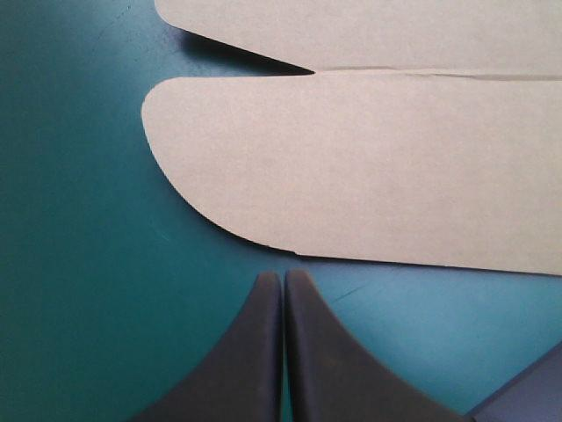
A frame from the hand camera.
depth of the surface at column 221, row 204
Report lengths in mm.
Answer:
226
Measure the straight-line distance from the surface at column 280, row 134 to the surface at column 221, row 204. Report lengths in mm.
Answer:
49
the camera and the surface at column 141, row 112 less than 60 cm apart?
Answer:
yes
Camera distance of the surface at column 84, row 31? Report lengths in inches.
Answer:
10.9
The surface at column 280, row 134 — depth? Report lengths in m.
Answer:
0.233
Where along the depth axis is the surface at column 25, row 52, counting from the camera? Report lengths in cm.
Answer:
27.8
